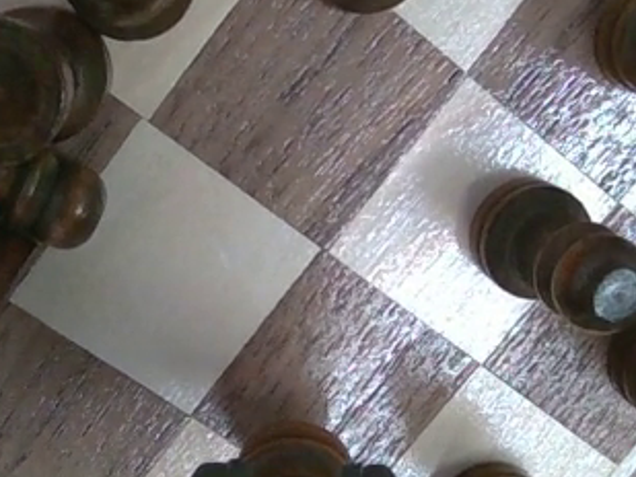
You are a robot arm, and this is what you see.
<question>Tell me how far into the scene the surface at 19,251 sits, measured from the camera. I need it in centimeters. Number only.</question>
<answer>9.4</answer>
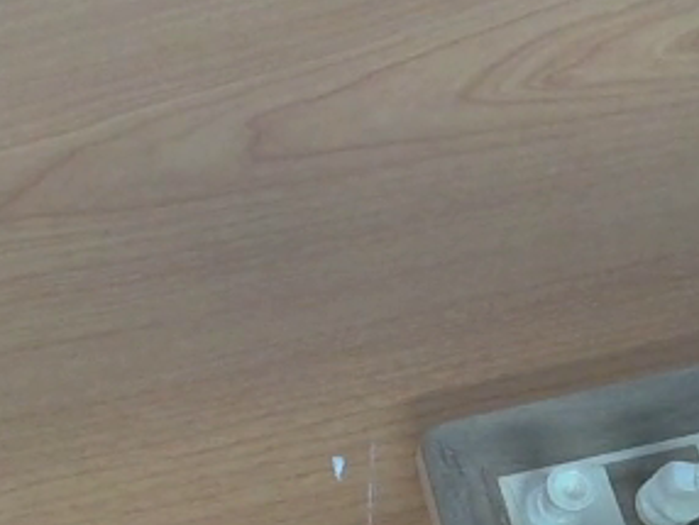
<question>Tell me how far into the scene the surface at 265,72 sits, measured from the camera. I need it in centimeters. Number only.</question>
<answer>40.9</answer>
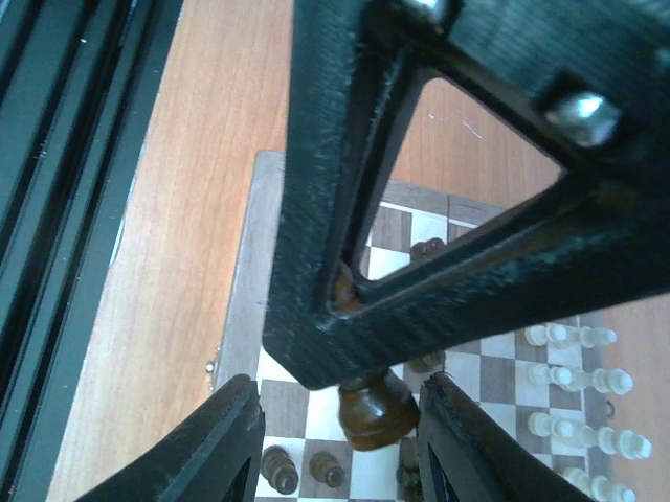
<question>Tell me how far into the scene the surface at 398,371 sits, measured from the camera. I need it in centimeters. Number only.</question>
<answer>26.1</answer>
